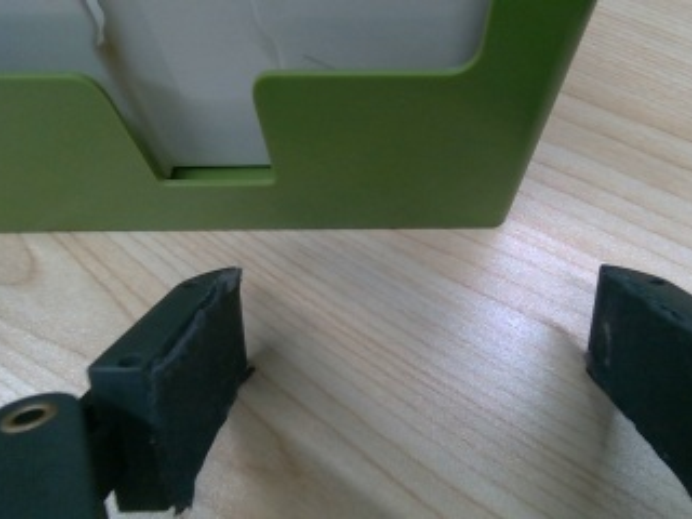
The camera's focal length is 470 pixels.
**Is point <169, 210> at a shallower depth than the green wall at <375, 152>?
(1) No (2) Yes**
(1)

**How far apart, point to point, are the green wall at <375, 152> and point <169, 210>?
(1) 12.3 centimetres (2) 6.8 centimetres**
(2)

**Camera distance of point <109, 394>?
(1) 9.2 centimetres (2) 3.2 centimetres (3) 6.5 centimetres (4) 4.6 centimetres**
(3)

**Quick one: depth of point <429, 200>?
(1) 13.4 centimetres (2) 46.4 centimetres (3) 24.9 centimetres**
(1)

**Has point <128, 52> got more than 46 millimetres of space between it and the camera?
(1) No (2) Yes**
(2)

